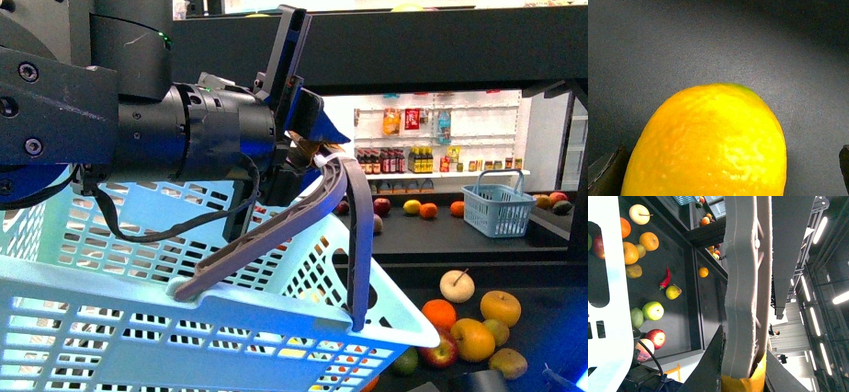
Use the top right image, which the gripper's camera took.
Robot, is the lemon at (704, 172) under 0.05 metres from your finger tips? Yes.
